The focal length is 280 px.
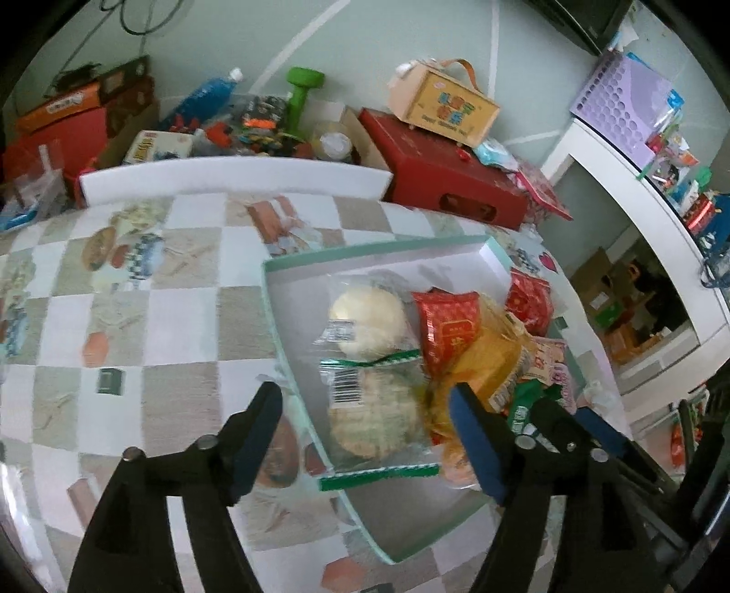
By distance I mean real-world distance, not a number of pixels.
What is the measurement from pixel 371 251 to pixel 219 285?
139 mm

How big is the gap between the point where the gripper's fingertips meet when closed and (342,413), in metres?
0.027

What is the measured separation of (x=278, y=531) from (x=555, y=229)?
4.498 feet

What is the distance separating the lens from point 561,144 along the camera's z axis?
0.543m

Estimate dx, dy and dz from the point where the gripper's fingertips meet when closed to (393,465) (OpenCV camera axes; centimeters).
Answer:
(1.6, 4.8, 0.6)

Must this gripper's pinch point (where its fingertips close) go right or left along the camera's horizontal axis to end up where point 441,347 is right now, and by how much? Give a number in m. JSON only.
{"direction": "right", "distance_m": 0.058}

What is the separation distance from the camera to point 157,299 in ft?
0.600

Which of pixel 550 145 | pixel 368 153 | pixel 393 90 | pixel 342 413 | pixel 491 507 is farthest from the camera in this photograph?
pixel 550 145

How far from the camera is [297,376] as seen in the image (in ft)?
0.628

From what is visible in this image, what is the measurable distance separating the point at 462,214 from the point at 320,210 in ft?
0.986

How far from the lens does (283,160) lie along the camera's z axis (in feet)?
0.901

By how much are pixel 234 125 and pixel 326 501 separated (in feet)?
1.774

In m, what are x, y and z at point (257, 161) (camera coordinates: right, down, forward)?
(-0.119, -0.170, 0.264)

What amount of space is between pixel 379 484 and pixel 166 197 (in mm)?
338

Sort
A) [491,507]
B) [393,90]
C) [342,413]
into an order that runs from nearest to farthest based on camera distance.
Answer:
[342,413]
[491,507]
[393,90]

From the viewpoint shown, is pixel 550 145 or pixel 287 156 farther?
pixel 550 145

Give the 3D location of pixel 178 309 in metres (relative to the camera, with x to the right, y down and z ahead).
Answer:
(-0.146, -0.004, 0.187)

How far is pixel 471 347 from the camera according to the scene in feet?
0.587

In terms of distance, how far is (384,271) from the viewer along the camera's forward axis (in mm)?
273

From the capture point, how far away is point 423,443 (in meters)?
0.141

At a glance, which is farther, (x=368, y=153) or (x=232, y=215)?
(x=368, y=153)

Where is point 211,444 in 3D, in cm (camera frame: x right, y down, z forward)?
(-4.4, 3.8, 6.6)

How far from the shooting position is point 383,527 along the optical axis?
151 mm

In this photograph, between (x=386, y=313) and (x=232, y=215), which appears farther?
(x=232, y=215)

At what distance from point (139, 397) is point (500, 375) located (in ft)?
0.800

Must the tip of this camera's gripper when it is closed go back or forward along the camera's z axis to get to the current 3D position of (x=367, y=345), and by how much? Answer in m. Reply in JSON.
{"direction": "forward", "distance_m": 0.048}

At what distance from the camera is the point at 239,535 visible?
121mm
